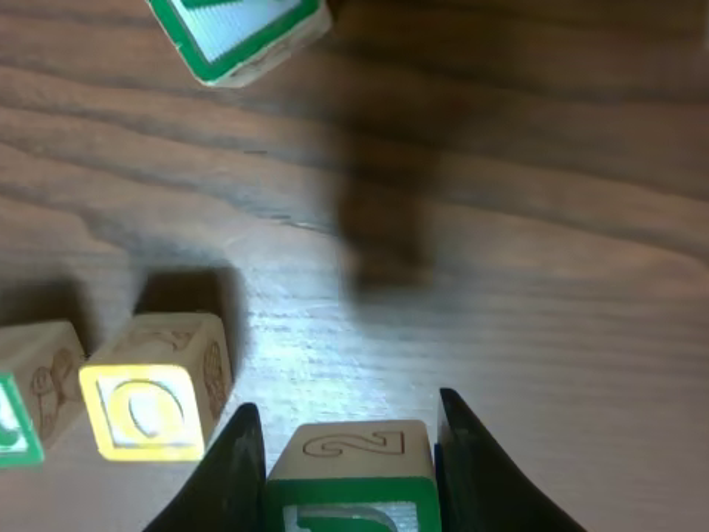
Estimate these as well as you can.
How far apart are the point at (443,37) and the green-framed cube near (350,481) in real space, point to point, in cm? The Euclidean distance from the point at (443,37) to the green-framed cube near (350,481) measures 10.3 centimeters.
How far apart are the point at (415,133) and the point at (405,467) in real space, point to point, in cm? The Euclidean distance from the point at (415,133) to the point at (405,467) measures 8.4 centimeters.
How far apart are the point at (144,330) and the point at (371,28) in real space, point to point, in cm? The Euclidean distance from the point at (144,330) to the point at (371,28) measures 10.3 centimeters.
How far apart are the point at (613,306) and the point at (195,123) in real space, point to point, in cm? The Euclidean distance from the point at (613,306) to the point at (195,123) measures 13.0 centimeters.
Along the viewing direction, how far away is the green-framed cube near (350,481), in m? In this image, the depth of the green-framed cube near (350,481) is roughly 0.076 meters.
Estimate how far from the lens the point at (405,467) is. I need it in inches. The point at (405,467) appears at a camera distance of 3.1 inches.
